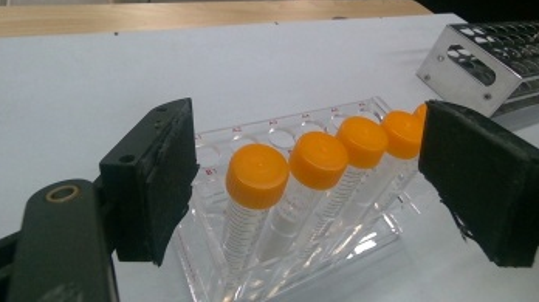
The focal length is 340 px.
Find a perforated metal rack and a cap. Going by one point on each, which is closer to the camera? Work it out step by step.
Perforated metal rack: pixel (499, 67), depth ≈ 34.3 cm
Cap: pixel (259, 172), depth ≈ 11.2 cm
Depths: 11.2 < 34.3
Closer: cap
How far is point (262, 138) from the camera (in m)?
0.195
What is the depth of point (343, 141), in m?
0.135
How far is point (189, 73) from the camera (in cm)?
33.5
